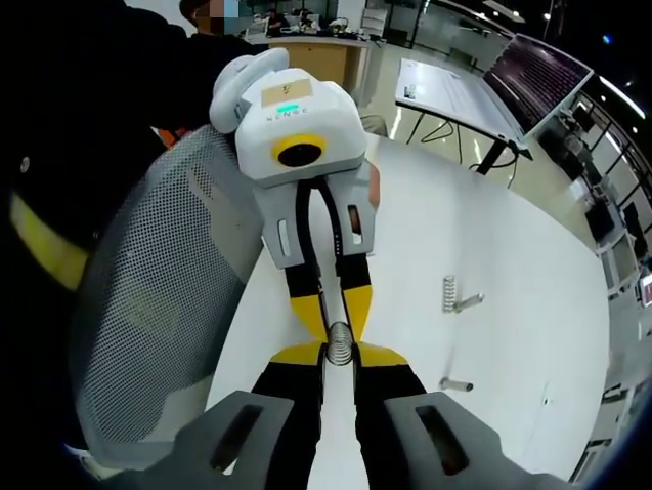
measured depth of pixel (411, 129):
1.821 m
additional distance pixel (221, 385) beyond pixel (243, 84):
0.118 m
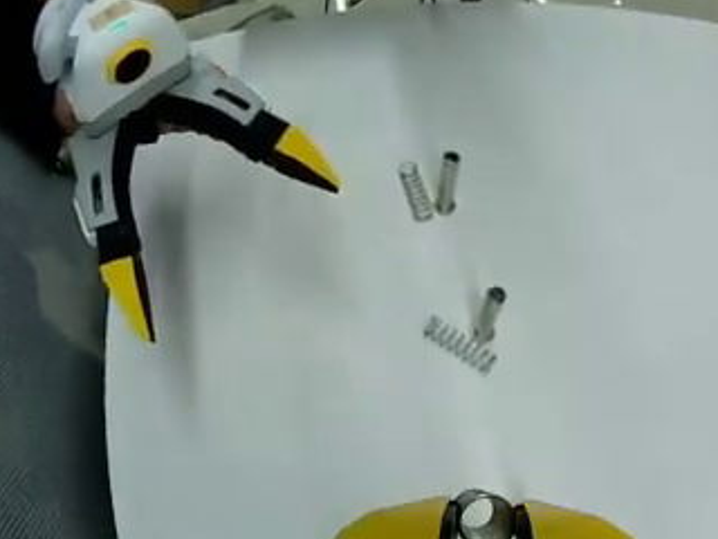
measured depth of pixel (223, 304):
0.342 m
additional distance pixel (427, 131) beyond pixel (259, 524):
0.150 m
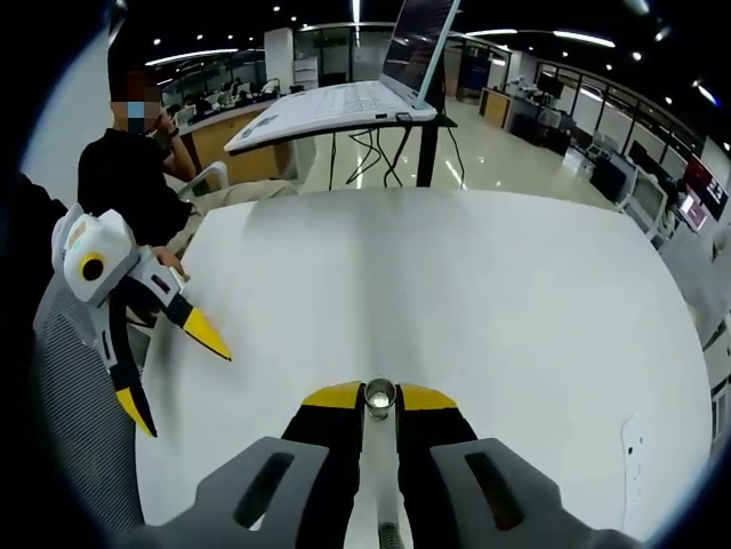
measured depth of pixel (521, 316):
0.234 m
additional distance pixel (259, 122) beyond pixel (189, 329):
0.124 m
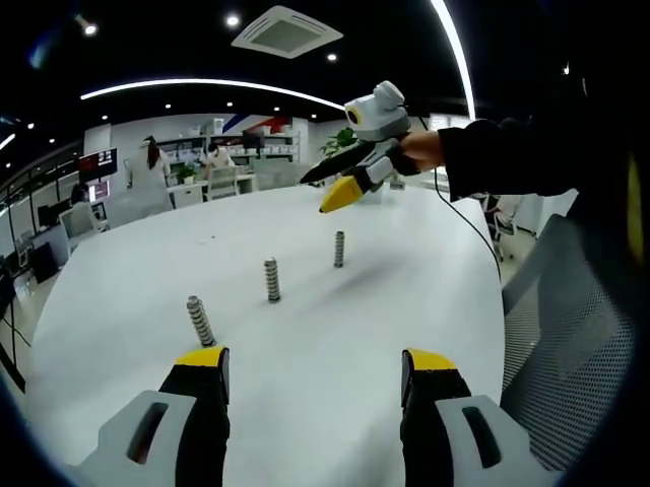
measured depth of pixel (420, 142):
0.233 m
